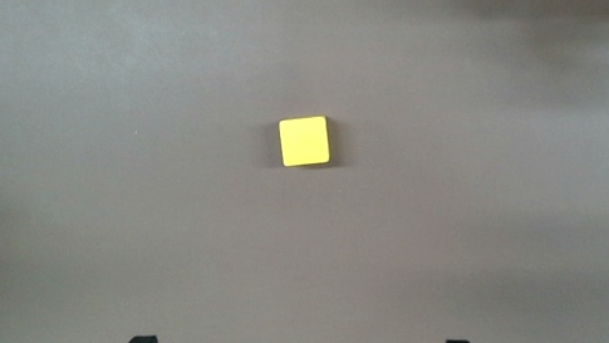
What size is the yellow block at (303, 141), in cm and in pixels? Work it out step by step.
True size ≈ 5.3 cm
Opposite edges: (280, 143), (329, 139)
Apparent size = √((329 - 280)² + (143 - 139)²) = 49 px
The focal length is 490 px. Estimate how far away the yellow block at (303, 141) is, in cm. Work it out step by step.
Distance = focal length · true size / apparent size = 490 · 5.3 / 49 = 53.0 cm
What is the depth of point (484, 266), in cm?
59.1
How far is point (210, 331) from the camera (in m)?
0.611
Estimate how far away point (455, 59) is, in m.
0.555
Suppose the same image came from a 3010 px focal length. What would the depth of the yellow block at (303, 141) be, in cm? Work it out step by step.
Distance = focal length · true size / apparent size = 3010 · 5.3 / 49 = 325.6 cm
